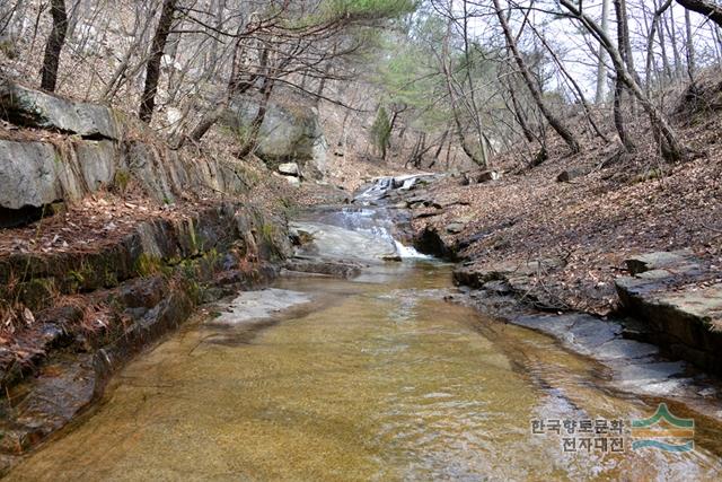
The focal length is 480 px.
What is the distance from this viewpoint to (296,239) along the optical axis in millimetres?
12086

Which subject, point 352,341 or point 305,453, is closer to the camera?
point 305,453

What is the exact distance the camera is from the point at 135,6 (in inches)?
327

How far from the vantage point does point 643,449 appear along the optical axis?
279cm

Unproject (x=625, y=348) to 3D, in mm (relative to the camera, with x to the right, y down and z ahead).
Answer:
(2528, 1024, 4539)

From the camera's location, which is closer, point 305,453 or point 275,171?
point 305,453

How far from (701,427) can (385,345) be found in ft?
8.64

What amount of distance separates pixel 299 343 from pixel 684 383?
3323 millimetres

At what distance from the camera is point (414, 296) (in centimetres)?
769

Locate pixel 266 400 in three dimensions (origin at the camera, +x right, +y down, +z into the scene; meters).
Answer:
(-0.68, 1.15, 3.45)

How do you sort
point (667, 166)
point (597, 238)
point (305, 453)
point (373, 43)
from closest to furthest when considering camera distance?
point (305, 453) → point (597, 238) → point (667, 166) → point (373, 43)

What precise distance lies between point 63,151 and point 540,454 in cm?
519

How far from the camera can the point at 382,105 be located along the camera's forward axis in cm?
3203

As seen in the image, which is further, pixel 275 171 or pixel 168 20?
pixel 275 171

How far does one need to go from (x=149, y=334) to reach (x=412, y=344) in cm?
261

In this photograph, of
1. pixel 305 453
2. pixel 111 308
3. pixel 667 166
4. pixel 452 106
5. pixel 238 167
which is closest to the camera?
pixel 305 453

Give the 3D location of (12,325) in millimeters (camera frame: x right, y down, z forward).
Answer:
(-2434, 592, 3322)

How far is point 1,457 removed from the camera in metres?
2.55

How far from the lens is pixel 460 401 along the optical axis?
3465mm

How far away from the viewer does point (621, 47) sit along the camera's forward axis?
10211 mm

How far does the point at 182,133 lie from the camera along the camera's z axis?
8.72 meters

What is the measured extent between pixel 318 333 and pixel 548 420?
104 inches

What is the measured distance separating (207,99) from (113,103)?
3197mm
